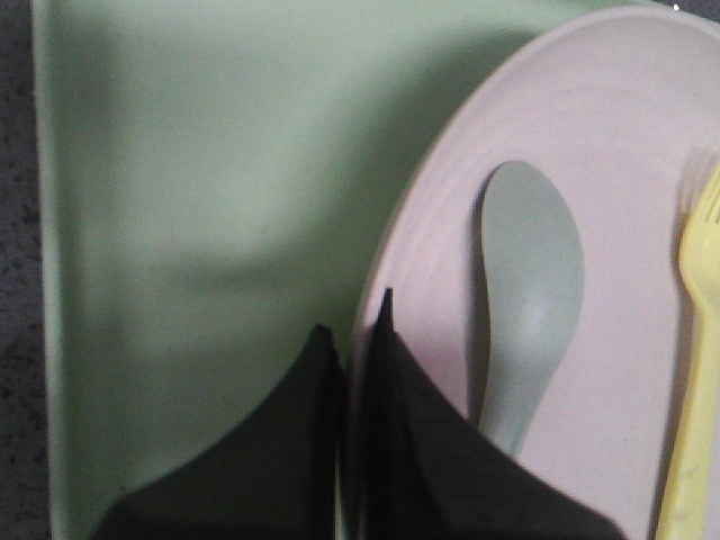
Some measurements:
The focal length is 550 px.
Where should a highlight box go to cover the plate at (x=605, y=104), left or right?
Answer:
right
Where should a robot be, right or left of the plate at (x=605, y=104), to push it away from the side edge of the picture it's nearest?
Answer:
right
